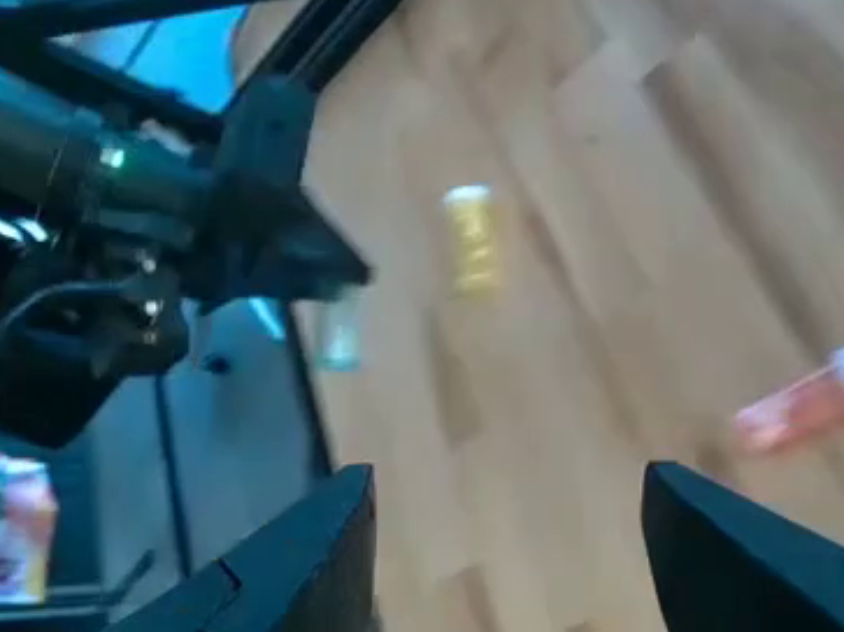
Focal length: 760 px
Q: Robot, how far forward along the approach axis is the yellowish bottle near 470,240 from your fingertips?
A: 15.5 in
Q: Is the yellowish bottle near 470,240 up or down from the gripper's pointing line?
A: down
